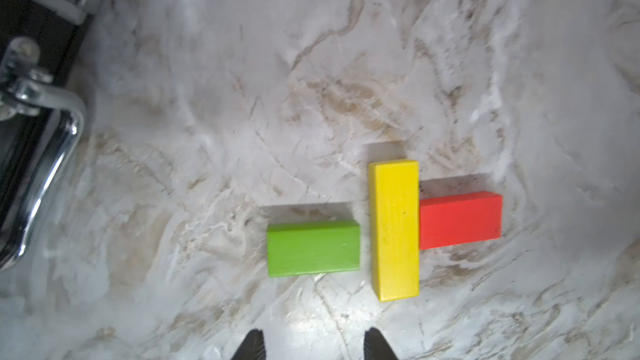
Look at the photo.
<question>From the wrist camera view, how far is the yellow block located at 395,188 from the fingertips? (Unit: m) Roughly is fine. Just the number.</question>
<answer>0.10</answer>
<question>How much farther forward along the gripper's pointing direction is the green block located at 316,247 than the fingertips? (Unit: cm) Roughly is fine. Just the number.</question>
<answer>7</answer>
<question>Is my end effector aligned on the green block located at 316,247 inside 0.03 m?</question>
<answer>Yes.</answer>
